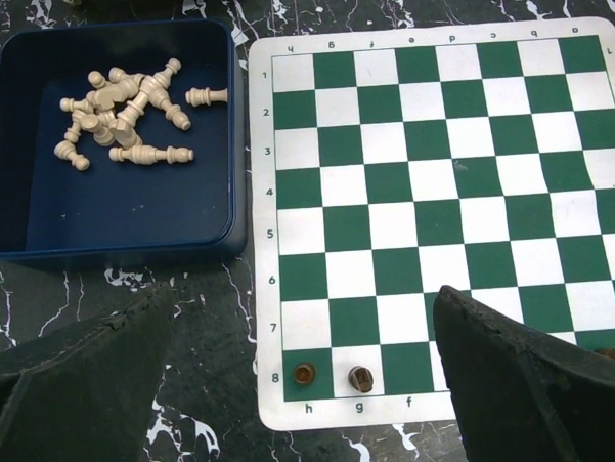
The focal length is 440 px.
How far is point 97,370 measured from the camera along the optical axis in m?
0.094

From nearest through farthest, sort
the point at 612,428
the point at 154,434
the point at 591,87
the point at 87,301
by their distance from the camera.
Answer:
1. the point at 612,428
2. the point at 154,434
3. the point at 87,301
4. the point at 591,87

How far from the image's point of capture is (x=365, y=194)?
0.364 meters

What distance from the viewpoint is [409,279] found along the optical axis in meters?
0.345

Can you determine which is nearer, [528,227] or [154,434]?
[154,434]

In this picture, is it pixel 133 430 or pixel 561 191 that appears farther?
pixel 561 191

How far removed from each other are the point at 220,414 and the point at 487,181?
279 millimetres

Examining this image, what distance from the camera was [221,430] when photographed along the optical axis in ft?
1.052

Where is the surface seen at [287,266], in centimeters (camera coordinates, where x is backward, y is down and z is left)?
(-35.0, 2.8, 1.6)

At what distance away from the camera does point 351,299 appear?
0.342m

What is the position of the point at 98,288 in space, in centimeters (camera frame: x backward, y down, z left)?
(-35.2, 4.6, 16.7)

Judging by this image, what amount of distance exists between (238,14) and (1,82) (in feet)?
0.681

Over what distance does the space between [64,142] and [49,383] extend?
1.136 ft

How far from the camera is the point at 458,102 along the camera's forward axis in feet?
1.259

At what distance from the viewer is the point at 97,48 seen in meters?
0.370

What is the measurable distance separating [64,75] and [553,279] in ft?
1.461

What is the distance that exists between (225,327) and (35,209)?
19.0 centimetres

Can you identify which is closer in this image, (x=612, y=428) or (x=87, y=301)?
(x=612, y=428)

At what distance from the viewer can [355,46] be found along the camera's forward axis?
0.402 m

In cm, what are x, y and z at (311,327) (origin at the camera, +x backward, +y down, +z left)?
(-33.7, 7.4, -0.3)

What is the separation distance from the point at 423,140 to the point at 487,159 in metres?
0.055

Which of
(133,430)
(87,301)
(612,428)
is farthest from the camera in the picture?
(87,301)

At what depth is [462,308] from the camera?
12.1 cm
